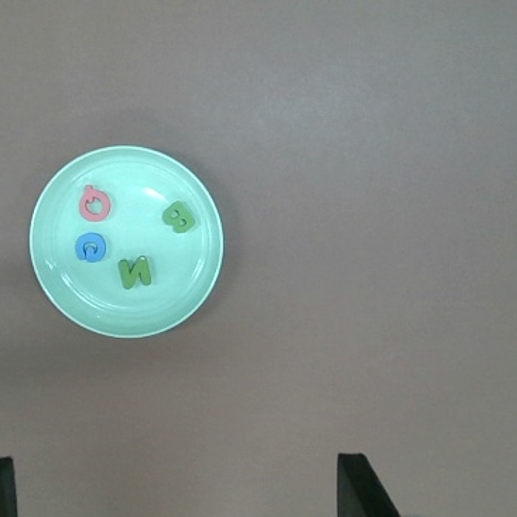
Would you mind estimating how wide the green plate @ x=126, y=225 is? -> 197 mm
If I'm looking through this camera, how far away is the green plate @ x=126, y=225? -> 579 mm
